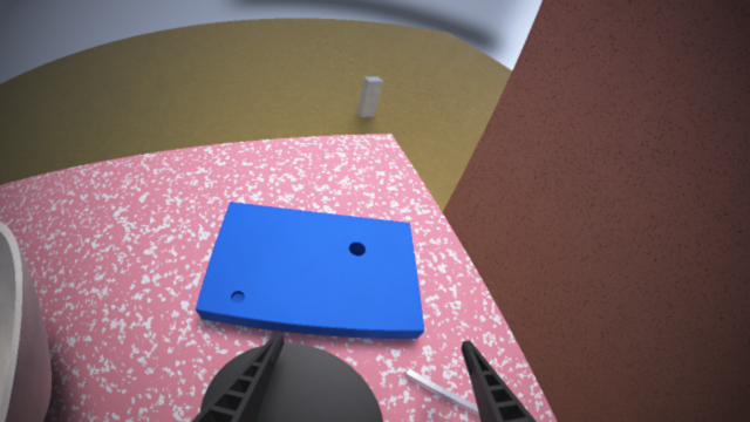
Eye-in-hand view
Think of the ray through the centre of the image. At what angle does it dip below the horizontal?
Approx. 45 deg.
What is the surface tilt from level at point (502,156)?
Approx. 90 deg.
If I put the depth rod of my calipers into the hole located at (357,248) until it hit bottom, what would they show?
Approx. 0.01m.
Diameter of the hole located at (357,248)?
Approx. 0.01m.
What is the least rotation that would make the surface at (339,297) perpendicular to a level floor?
Approx. 90 deg.
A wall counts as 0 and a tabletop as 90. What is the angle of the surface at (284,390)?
Approx. 90 deg.
